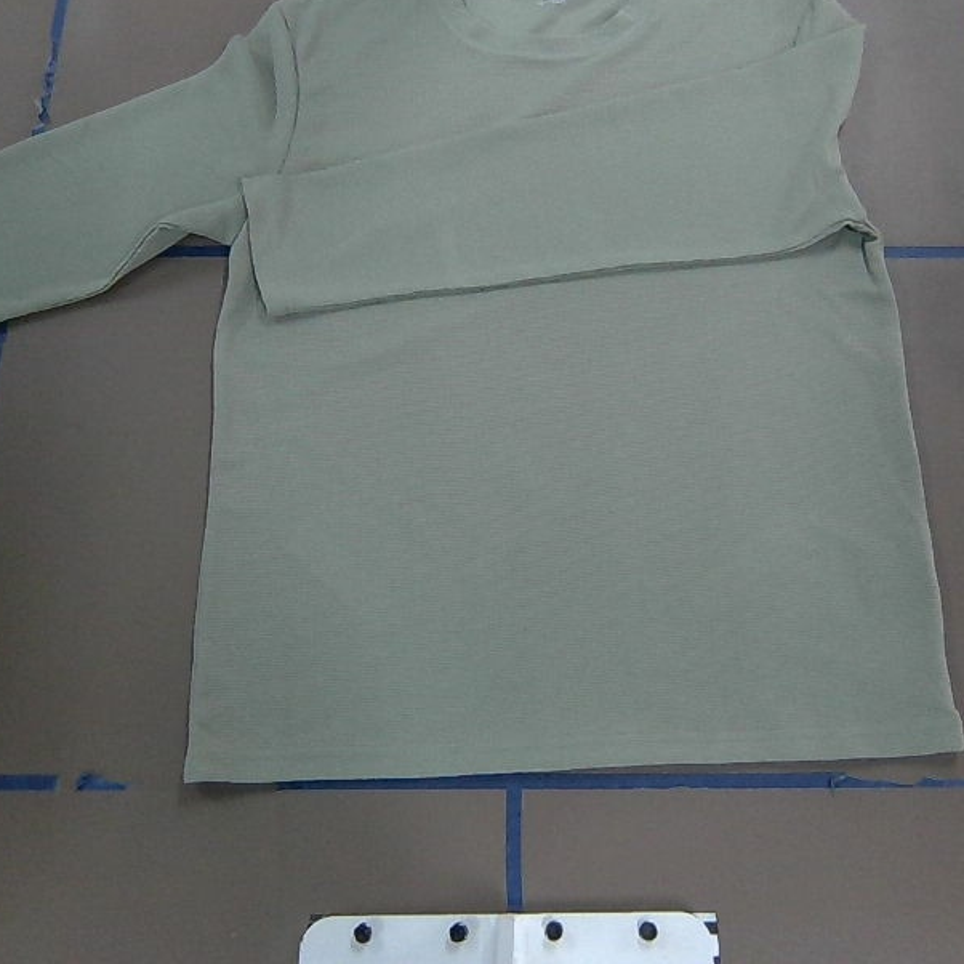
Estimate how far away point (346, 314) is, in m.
0.88
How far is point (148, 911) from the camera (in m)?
0.73
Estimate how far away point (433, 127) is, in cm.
93.7
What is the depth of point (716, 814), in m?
0.75
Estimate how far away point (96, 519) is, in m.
0.82
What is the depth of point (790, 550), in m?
0.82
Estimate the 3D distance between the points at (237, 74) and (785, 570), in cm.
59.6
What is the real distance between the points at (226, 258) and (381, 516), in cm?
24.7
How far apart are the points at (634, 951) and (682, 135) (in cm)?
61.3
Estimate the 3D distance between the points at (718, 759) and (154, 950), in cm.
38.6
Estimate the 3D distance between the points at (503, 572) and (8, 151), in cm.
54.0
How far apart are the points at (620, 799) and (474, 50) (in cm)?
61.4
